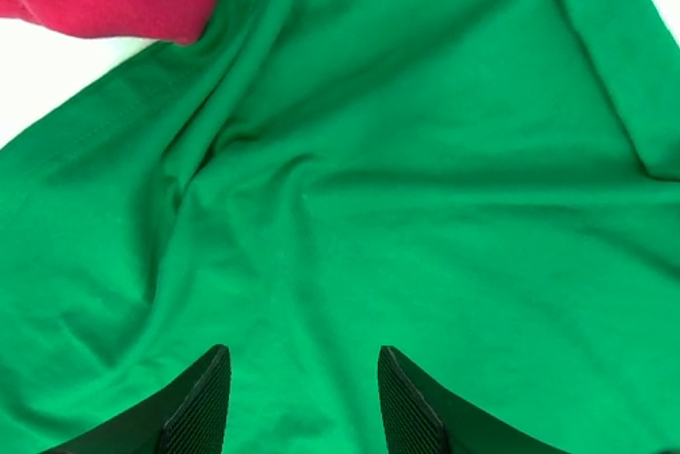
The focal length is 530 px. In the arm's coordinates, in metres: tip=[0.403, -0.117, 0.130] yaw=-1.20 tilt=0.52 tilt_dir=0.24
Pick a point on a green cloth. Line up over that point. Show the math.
Green cloth: pixel (473, 168)
Going straight down, the gripper lands at: (286, 247)
Offset right in the image ≈ 0.088 m
Offset up in the image ≈ 0.038 m
Image right, in the arm's axes = (cos(yaw), sin(yaw)) = (cos(-1.20), sin(-1.20)) = (0.362, -0.932)
Image up, in the arm's axes = (-sin(yaw), cos(yaw)) = (0.932, 0.362)
Move = offset right · image right + offset up · image up = 0.088 · (0.362, -0.932) + 0.038 · (0.932, 0.362) = (0.067, -0.068) m
Goal = tip + move = (0.403, -0.117) + (0.067, -0.068) = (0.470, -0.185) m
Distance to move = √(0.067² + (-0.068)²) = 0.095 m
Already lined up (within 0.02 m)? 0.095 ≥ 0.02, so no
